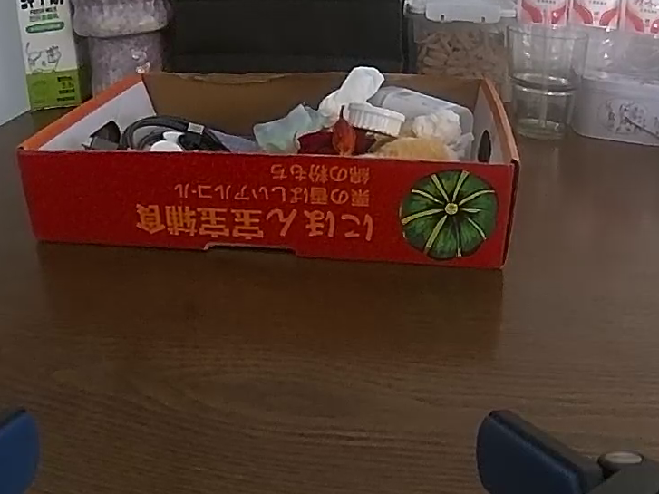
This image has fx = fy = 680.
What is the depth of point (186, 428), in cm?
29.6
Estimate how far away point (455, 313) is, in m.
0.367
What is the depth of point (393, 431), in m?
0.286
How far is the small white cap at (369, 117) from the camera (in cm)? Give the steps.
True span ≈ 4.3 cm
Edge pixels: (343, 110), (401, 127)
Span in the image = sqrt((401 - 343)^2 + (127 - 110)^2) = 60 px
Distance from the camera = focal length * true span / span in the image = 680 * 4.3 / 60 = 48.7 cm
